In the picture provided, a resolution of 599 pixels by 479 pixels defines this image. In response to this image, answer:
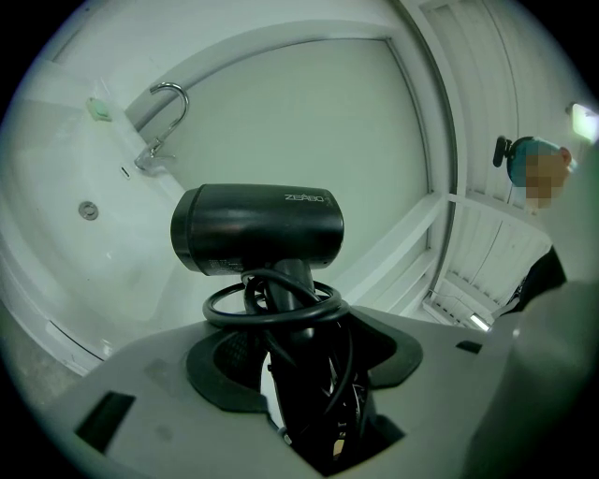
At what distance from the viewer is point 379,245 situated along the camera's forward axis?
111.9 centimetres

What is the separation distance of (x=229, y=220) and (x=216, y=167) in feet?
1.931

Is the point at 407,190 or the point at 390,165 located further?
the point at 407,190

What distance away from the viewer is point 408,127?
2.500ft

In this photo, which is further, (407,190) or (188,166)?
(407,190)

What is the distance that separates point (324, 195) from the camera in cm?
11.3

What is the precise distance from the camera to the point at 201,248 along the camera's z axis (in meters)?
0.093

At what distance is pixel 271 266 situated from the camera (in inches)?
4.00

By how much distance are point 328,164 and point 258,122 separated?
0.400 m

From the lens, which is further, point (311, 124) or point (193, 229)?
point (311, 124)

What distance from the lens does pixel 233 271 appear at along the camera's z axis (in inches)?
4.12

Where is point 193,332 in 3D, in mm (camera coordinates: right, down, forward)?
(-57, 50, 56)

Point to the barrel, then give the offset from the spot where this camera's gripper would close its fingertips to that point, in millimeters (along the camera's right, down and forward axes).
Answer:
(258, 230), offset (-37, -59, -14)

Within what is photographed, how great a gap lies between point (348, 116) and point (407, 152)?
0.641 meters

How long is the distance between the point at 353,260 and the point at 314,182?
714 millimetres

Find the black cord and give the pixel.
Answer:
(272,304)

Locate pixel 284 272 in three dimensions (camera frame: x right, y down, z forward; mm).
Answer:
(-12, 24, 99)

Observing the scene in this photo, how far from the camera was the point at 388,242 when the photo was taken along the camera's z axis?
109.2cm

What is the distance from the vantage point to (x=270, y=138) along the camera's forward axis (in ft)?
1.769
